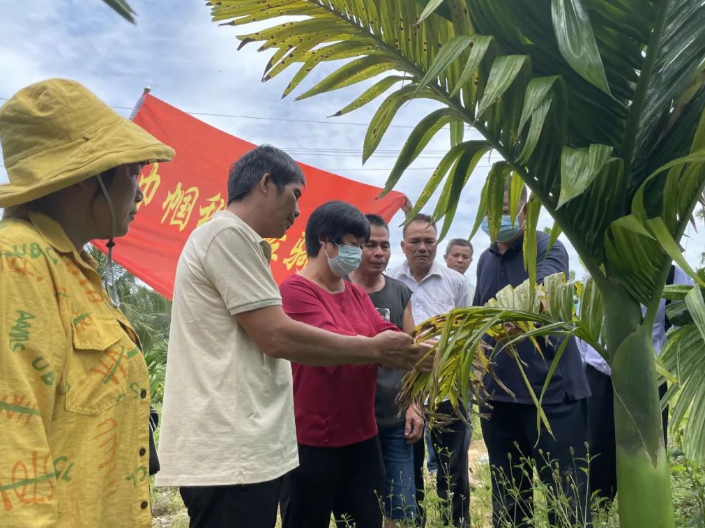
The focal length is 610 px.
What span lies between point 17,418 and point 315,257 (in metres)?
1.77

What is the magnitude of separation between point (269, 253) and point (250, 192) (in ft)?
0.76

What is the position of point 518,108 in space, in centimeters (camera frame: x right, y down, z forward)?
(49, -46, 179)

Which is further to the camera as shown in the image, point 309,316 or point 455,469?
point 455,469

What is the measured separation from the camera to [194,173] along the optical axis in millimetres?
5022

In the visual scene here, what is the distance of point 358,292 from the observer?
9.53 feet

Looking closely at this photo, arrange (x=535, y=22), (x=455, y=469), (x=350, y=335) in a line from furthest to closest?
1. (x=455, y=469)
2. (x=350, y=335)
3. (x=535, y=22)

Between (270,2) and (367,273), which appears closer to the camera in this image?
(270,2)

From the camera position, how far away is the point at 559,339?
2.97 m

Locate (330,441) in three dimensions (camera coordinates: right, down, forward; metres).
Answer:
(-0.09, 0.72, 2.49)

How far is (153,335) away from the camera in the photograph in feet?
43.4

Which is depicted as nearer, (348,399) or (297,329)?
(297,329)

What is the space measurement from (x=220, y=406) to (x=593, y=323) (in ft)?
4.22

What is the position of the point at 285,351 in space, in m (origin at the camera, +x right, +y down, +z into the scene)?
(-0.22, 0.29, 2.01)

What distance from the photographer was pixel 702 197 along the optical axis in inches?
70.0

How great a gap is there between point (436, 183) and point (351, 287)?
0.95 metres

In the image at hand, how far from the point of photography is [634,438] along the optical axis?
1716 mm

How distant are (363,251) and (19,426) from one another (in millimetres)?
2373

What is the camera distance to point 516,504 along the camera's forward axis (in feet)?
8.46

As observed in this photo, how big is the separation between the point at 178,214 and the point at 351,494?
293 centimetres

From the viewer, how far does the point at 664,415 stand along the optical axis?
3.55 meters

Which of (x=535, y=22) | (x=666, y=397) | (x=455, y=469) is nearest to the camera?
(x=535, y=22)

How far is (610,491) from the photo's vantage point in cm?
341
